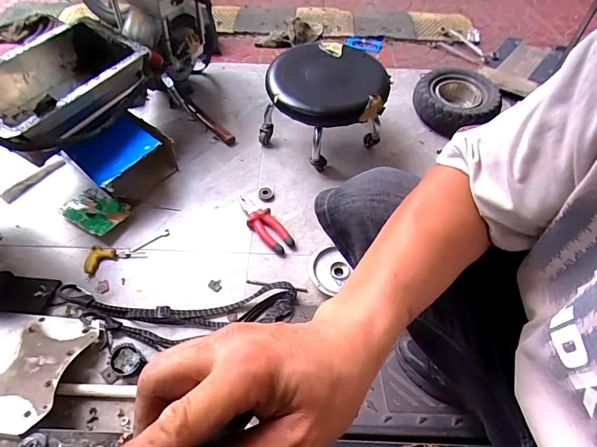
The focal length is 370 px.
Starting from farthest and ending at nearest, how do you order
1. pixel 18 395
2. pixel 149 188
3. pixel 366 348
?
1. pixel 149 188
2. pixel 18 395
3. pixel 366 348

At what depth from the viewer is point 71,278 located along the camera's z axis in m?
0.843

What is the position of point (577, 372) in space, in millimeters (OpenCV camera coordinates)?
(195, 104, 261)

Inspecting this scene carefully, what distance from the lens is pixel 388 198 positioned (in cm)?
44.0

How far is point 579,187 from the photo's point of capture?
10.19 inches

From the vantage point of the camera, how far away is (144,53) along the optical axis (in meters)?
0.962

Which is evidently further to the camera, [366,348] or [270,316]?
[270,316]

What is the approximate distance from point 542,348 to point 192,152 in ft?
3.228

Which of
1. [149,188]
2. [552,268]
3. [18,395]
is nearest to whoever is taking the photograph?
[552,268]

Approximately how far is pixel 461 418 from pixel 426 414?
58 mm

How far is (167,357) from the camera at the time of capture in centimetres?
22.8

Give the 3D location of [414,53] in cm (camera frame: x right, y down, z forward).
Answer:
(46.2, -67.9, 149.4)

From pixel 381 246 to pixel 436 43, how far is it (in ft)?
4.970

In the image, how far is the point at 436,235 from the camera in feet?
1.032

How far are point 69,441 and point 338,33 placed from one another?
1.617m

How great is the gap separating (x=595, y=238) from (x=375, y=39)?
1.503 meters

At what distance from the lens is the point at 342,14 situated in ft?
5.757

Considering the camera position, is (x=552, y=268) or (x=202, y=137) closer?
(x=552, y=268)

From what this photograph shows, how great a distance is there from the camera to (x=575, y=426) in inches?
11.49

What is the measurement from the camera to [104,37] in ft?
3.255

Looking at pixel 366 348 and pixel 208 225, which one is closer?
pixel 366 348

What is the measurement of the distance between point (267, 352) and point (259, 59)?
54.42 inches

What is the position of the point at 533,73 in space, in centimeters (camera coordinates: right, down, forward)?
(85.8, -54.9, 136.9)
